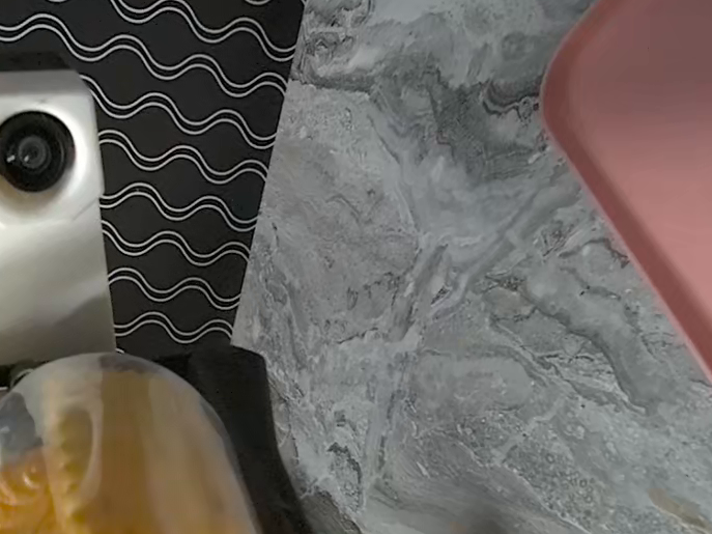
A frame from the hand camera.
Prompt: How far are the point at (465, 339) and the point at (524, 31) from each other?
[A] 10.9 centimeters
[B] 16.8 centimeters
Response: [B] 16.8 centimeters

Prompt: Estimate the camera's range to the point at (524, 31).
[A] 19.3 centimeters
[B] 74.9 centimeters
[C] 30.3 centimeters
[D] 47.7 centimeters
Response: [D] 47.7 centimeters

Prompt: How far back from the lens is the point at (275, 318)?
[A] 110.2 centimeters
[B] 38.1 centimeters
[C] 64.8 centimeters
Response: [C] 64.8 centimeters

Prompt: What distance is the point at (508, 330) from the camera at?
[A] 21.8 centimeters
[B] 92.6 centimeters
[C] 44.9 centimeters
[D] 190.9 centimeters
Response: [C] 44.9 centimeters

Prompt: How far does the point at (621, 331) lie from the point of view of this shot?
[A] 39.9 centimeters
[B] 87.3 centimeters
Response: [A] 39.9 centimeters

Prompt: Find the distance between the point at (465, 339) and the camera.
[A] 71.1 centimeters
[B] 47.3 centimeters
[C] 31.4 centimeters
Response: [B] 47.3 centimeters

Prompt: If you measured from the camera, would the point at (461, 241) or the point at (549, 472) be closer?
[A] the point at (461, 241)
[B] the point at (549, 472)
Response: [B] the point at (549, 472)

